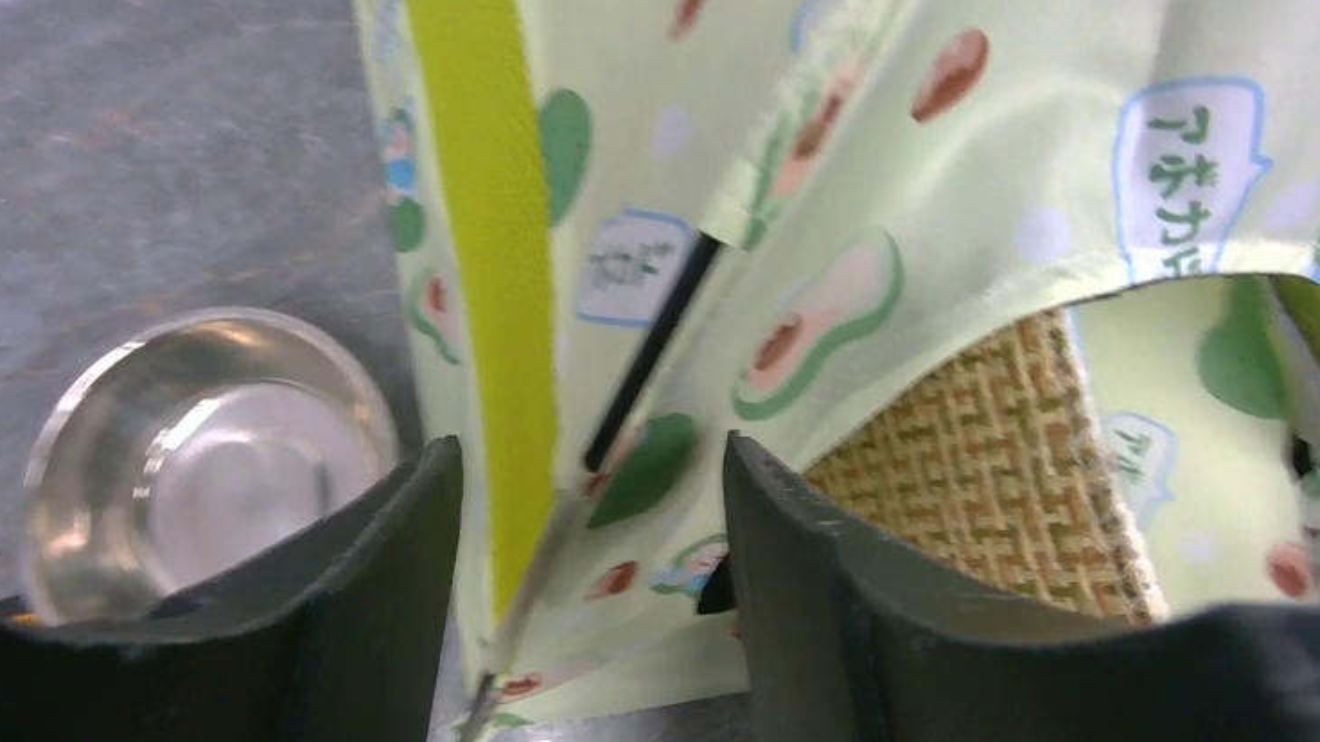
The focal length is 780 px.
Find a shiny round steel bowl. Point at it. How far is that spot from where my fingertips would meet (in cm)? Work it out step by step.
Where the fingertips would meet: pixel (594, 456), depth ≈ 14.9 cm
Shiny round steel bowl: pixel (218, 437), depth ≈ 32.2 cm
Ahead = object depth - fingertip depth = 32.2 - 14.9 = 17.3 cm
Right of the fingertips ≈ -15.9 cm
Down from the fingertips ≈ 1.4 cm
Straight-line distance = √(ahead² + right² + down²) = √(17.3² + (-15.9)² + 1.4²) = 23.5 cm
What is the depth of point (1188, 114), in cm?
13.5
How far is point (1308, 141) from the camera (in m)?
0.136
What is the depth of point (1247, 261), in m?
0.148
